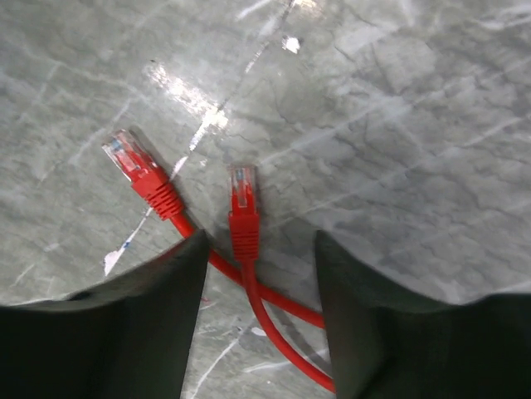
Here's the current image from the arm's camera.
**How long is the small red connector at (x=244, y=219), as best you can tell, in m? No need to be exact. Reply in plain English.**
Roughly 0.04 metres.

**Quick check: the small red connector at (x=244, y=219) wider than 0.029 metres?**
No

